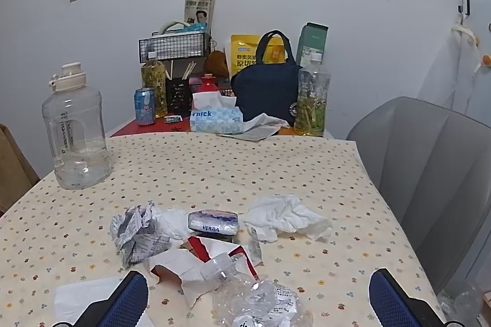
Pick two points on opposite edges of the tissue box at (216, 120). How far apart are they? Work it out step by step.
Real size ≈ 13.6 cm
Opposite edges: (190, 120), (242, 120)
Apparent size = 242 − 190 = 52 px
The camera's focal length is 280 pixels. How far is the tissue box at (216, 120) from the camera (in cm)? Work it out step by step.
Distance from the camera = focal length × real size / apparent size = 280 × 13.6 / 52 = 73.2 cm
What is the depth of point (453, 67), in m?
0.942
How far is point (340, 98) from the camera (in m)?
1.102
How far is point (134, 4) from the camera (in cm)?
88.5
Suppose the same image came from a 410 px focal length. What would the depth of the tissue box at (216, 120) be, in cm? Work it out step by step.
Distance from the camera = focal length × real size / apparent size = 410 × 13.6 / 52 = 107.2 cm
